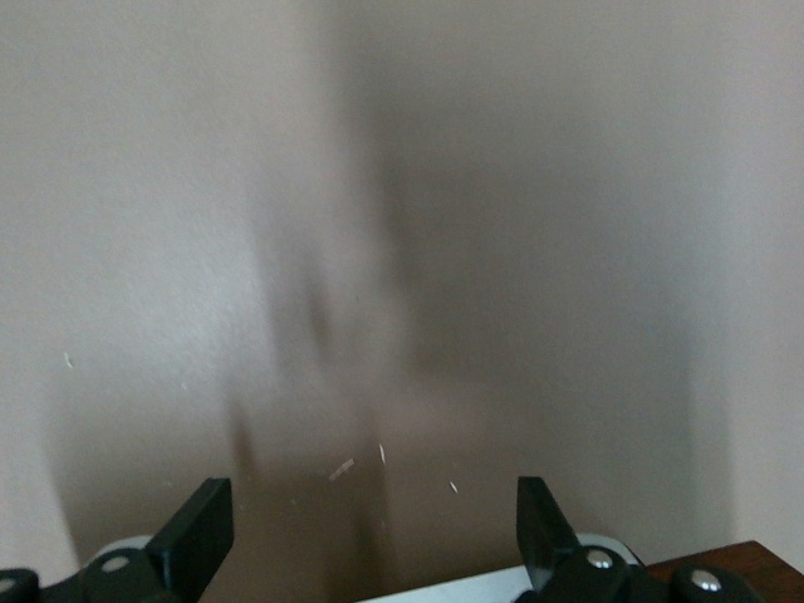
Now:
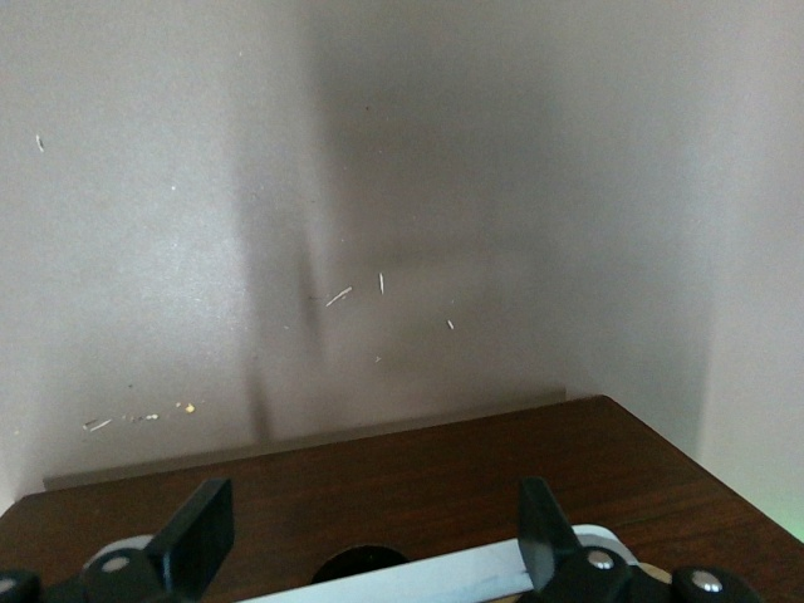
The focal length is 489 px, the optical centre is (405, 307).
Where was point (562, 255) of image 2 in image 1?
[562, 410]
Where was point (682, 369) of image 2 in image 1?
[706, 511]
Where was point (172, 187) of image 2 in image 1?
[183, 383]
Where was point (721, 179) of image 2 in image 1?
[720, 321]
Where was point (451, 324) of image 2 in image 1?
[454, 486]
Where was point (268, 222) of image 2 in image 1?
[271, 407]
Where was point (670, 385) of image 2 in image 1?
[694, 528]
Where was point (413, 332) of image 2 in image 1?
[418, 496]
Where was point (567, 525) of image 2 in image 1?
on the gripper
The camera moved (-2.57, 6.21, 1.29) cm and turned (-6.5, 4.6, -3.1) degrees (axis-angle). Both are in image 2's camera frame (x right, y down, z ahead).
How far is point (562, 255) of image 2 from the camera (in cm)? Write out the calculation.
Match in image 1: (562, 410)
Lens distortion: small
Without the rotation = (562, 410) rotated by (6.5, -4.6, 3.1) degrees = (513, 359)
Disparity in y = 359 - 255 = 104 px
Pixels from centre = 359 - 307 = 52 px
Depth = (focal length · move down - pixels from centre · move ahead) / disparity = (489 · 6.21 - 52 · 1.29) / 104 = (3036.69 - 67.08) / 104 = 2969.61 / 104 = 28.6 cm
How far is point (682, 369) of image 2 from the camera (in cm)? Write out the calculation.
Match in image 1: (706, 511)
Lens distortion: small
Without the rotation = (706, 511) rotated by (6.5, -4.6, 3.1) degrees = (635, 455)
Disparity in y = 455 - 369 = 86 px
Pixels from centre = 455 - 307 = 148 px
Depth = (focal length · move down - pixels from centre · move ahead) / disparity = (489 · 6.21 - 148 · 1.29) / 86 = (3036.69 - 190.92) / 86 = 2845.77 / 86 = 33.1 cm
